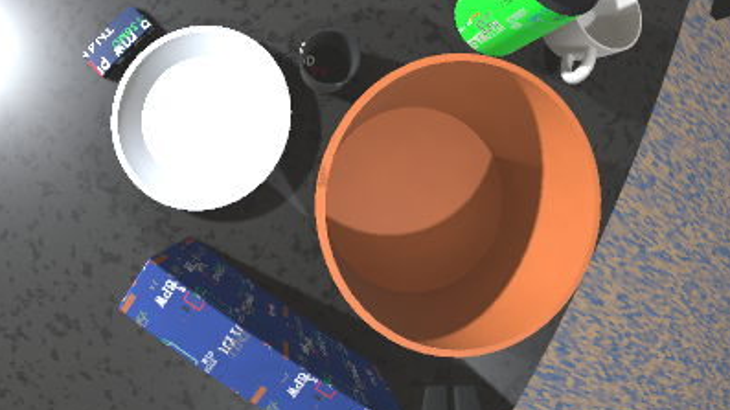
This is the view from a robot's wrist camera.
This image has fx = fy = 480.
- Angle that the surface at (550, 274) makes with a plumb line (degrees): 3 degrees
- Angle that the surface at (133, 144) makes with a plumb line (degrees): 57 degrees
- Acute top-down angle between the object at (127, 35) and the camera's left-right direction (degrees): 45 degrees
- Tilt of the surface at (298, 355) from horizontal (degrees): 89 degrees
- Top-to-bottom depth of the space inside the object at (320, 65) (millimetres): 32 mm
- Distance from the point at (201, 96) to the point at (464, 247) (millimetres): 237 mm
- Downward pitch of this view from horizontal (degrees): 81 degrees
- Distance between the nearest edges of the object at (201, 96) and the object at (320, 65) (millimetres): 13 mm
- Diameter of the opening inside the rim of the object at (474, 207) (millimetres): 162 mm
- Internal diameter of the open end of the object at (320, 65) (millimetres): 40 mm
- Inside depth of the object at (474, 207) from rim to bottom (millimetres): 118 mm
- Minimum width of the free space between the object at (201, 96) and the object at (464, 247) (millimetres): 31 mm
